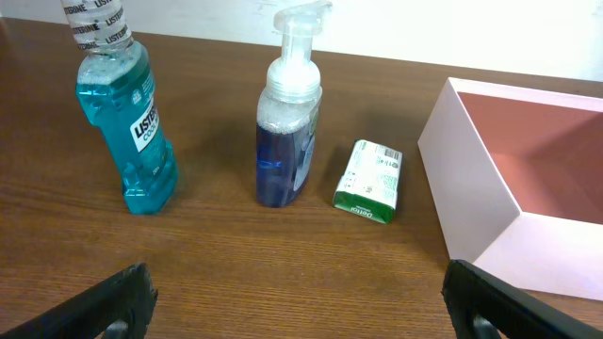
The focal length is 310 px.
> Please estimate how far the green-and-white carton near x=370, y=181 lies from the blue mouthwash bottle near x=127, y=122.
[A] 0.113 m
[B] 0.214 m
B
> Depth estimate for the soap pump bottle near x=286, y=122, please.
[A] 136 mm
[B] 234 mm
B
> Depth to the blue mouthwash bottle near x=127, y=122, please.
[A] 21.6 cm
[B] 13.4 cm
A
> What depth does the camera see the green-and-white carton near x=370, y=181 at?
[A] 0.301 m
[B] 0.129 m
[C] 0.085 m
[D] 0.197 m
A
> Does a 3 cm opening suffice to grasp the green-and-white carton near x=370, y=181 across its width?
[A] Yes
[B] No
B
